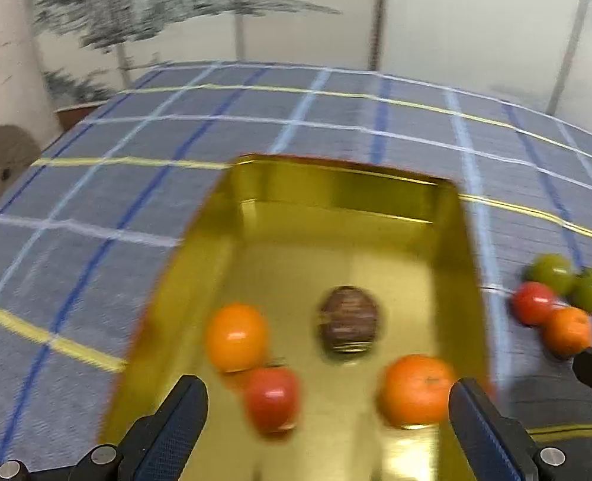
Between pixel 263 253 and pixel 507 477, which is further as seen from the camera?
pixel 263 253

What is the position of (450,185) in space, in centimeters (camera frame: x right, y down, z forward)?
(11.4, -4.3, 25.2)

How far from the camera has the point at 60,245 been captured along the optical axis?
28.7 centimetres

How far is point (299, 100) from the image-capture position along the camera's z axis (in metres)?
0.475

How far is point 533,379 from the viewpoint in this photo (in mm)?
186

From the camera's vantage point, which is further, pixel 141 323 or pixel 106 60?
pixel 106 60

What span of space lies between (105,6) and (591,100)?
1598mm

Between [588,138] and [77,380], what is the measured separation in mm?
756

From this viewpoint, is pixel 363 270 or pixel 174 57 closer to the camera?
pixel 363 270

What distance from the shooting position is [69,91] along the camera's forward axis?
1312mm

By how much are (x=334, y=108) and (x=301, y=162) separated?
218mm

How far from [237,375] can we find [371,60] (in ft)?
2.872

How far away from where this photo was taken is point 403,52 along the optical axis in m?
0.805

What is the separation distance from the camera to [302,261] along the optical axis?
0.865ft

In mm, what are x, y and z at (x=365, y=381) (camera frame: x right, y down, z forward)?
(40, 81, 197)

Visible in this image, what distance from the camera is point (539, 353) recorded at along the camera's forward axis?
7.84 inches

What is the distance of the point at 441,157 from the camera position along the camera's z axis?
37.1 cm

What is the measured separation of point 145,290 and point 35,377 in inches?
4.26

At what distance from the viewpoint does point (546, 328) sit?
0.204m

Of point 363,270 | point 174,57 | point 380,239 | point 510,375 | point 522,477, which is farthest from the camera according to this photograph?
point 174,57

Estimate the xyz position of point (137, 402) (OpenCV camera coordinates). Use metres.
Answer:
(-0.084, 0.081, 0.163)

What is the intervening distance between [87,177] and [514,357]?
443mm

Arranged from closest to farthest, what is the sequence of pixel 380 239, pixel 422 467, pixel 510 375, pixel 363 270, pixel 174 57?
1. pixel 422 467
2. pixel 510 375
3. pixel 363 270
4. pixel 380 239
5. pixel 174 57
